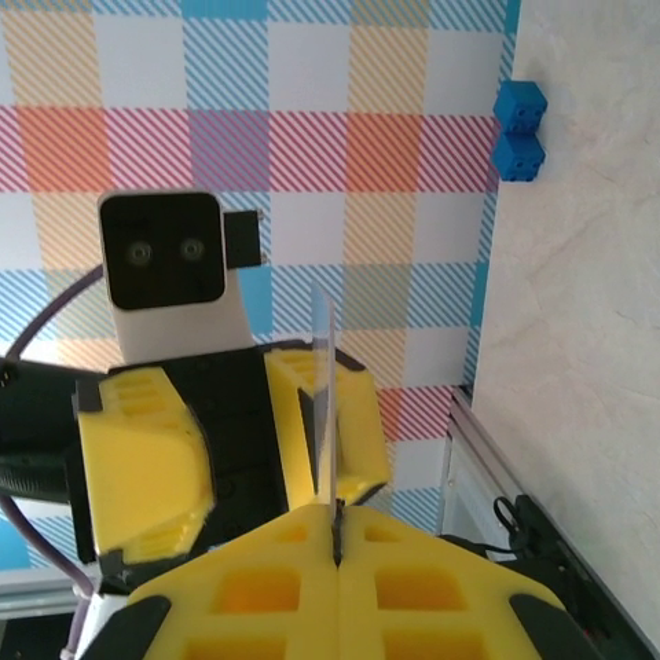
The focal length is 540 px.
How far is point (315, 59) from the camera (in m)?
0.580
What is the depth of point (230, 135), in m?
0.593
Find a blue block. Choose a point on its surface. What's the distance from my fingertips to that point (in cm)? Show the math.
Where the fingertips would meet: pixel (337, 535), depth ≈ 9.3 cm
Blue block: pixel (520, 106), depth ≈ 49.0 cm
Forward = object depth - fingertip depth = 49.0 - 9.3 = 39.7 cm
Right of the fingertips ≈ 17.3 cm
Down from the fingertips ≈ -24.1 cm
Distance = sqrt(forward^2 + right^2 + down^2) = sqrt(39.7^2 + 17.3^2 + (-24.1)^2) = 49.6 cm
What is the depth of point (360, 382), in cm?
15.3
